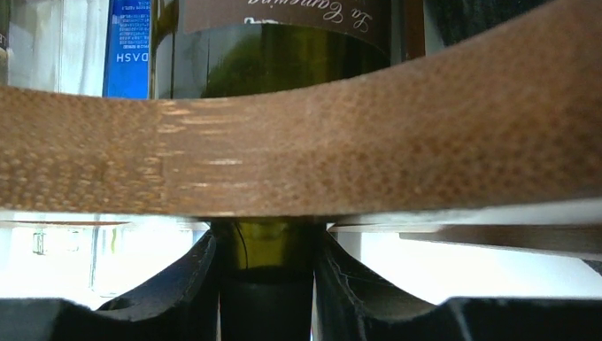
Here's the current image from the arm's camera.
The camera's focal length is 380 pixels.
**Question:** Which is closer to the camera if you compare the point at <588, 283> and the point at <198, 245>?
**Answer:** That would be the point at <198, 245>.

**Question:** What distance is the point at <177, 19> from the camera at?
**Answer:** 96 mm.

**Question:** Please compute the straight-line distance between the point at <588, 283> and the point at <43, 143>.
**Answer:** About 311 mm apart.

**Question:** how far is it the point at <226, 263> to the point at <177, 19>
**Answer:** ~68 mm

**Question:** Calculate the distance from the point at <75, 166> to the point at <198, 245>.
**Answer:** Straight line: 57 mm.

